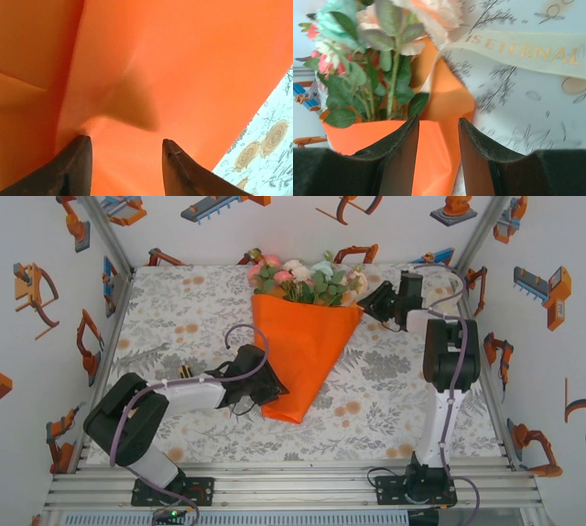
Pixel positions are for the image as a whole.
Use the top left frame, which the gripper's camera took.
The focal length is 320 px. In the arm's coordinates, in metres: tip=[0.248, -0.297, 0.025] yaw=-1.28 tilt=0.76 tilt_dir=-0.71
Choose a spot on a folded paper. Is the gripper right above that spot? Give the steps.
Folded paper: at (192, 29)
Going straight down, the gripper lands at: (112, 134)
Gap right in the image ≈ 0.049 m
Gap up in the image ≈ 0.044 m
Image right, in the arm's axes = (cos(yaw), sin(yaw)) = (cos(-1.28), sin(-1.28)) = (0.287, -0.958)
Image up, in the arm's axes = (-sin(yaw), cos(yaw)) = (0.958, 0.287)
Move = gap right × image right + gap up × image up = 0.049 × (0.287, -0.958) + 0.044 × (0.958, 0.287) = (0.056, -0.034) m
Goal = tip + move = (0.248, -0.297) + (0.056, -0.034) = (0.304, -0.331) m
Length of the move = √(0.056² + (-0.034)²) = 0.066 m
Lined up (within 0.02 m)? 0.066 ≥ 0.02, so no
